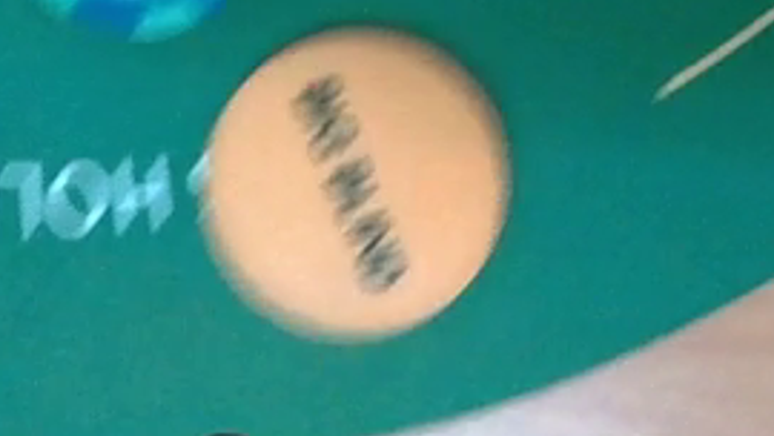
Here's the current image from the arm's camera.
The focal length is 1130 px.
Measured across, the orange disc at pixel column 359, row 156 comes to 2.0 in.
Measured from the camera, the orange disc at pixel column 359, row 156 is 7.1 in away.
